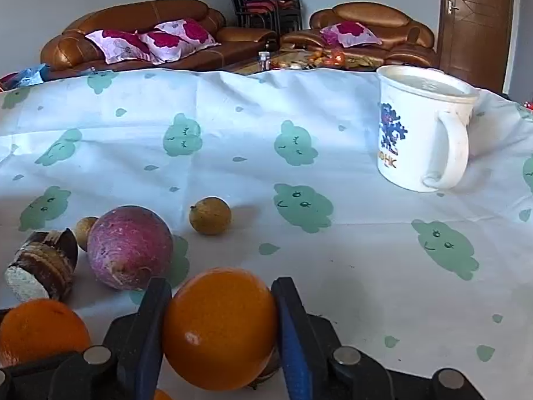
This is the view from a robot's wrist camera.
### Need the closer of the purple fruit @ (128,242) and the orange @ (221,318) to the camera.
A. the orange
B. the purple fruit
A

### To pick up the purple fruit @ (128,242), how wide is it across?
A. 33 millimeters
B. 49 millimeters
B

